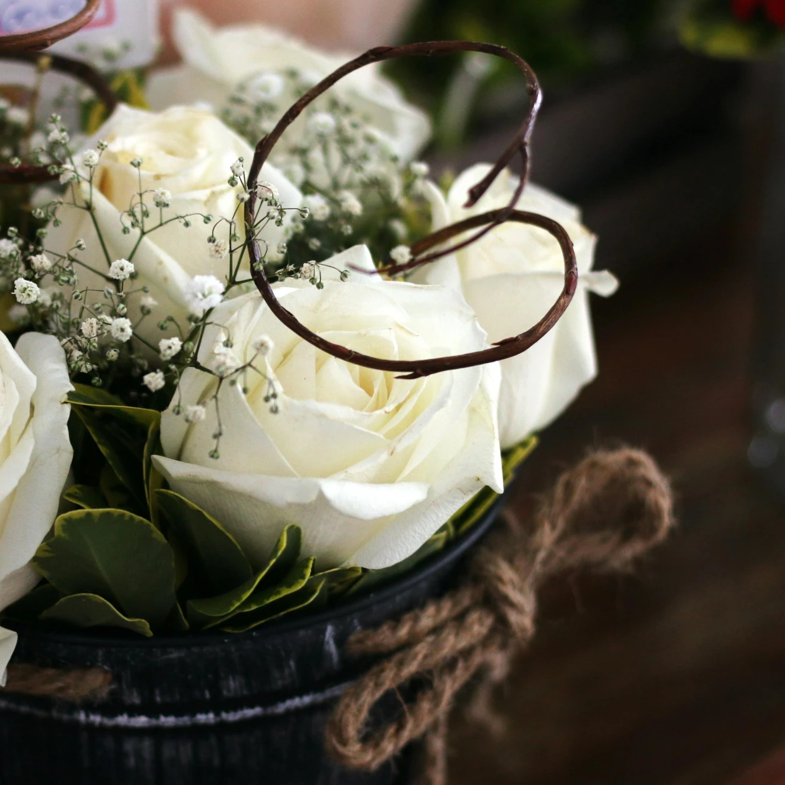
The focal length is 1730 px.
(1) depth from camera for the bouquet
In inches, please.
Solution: The bouquet sits about 15.2 inches away.
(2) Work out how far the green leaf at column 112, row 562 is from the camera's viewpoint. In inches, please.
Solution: Looks like 14.5 inches.
